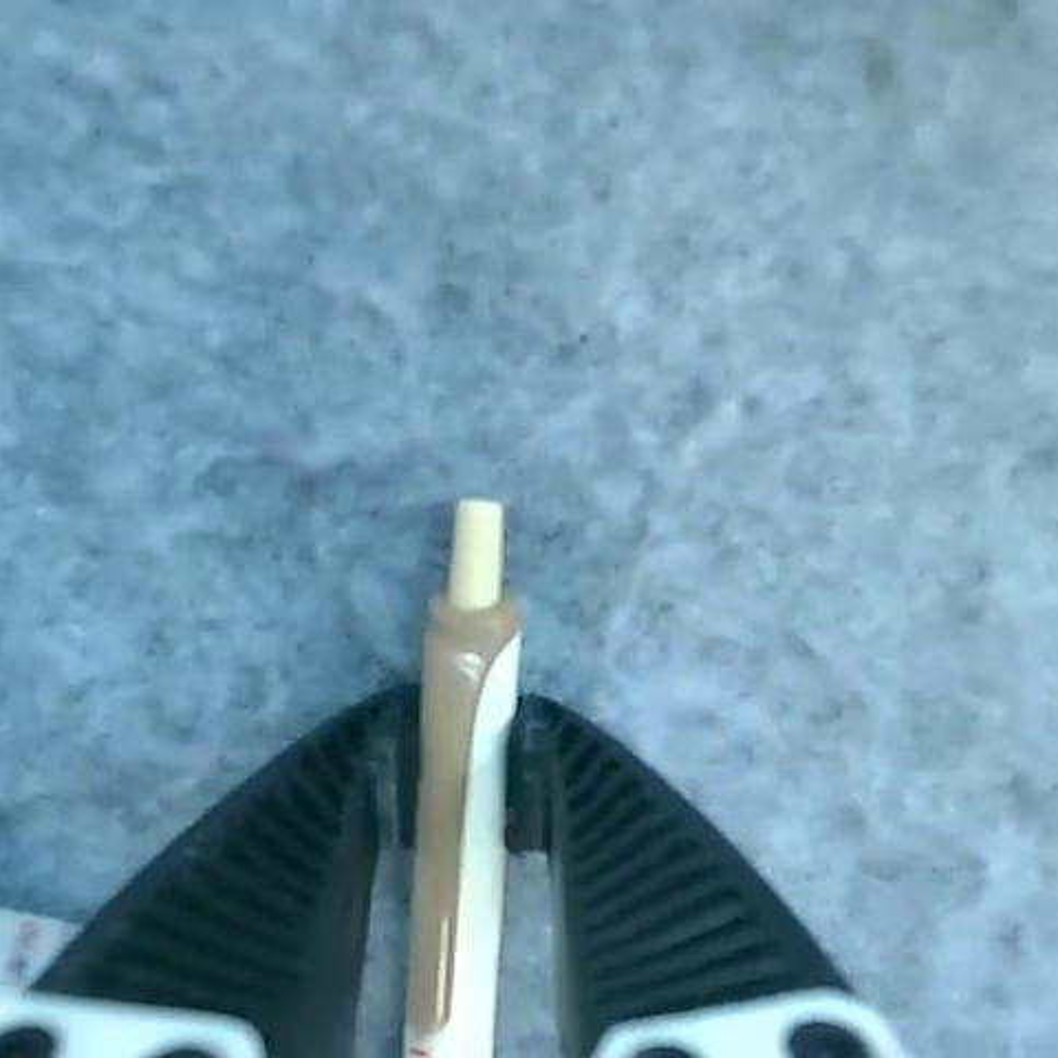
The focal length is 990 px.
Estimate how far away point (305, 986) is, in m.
0.083
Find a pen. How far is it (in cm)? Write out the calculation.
Location: (466, 640)
Opposite edges: (419, 776), (504, 782)
Apparent size = √((504 - 419)² + (782 - 776)²) = 85 px
Real size ≈ 1.0 cm
Distance from the camera = focal length · real size / apparent size = 990 · 1.0 / 85 = 11.6 cm
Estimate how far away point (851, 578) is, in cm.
12.9
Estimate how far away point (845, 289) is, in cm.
12.6
